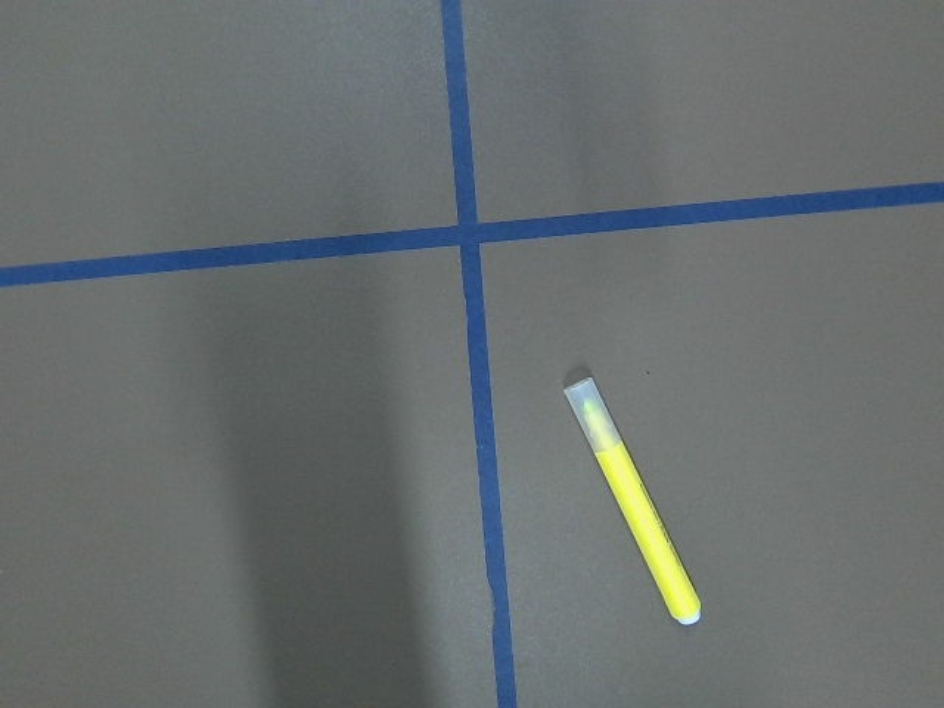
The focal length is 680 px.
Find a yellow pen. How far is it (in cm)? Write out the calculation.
Pixel: (680, 596)
Opposite edges: (578, 382), (692, 623)
Span in pixels = √((692 − 578)² + (623 − 382)²) = 267 px
Actual span ≈ 13.7 cm
Distance = focal length × actual span ÷ span in pixels = 680 × 13.7 ÷ 267 = 34.9 cm
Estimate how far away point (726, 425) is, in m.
0.351
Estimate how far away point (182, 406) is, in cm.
36.0
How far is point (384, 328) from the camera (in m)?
0.354
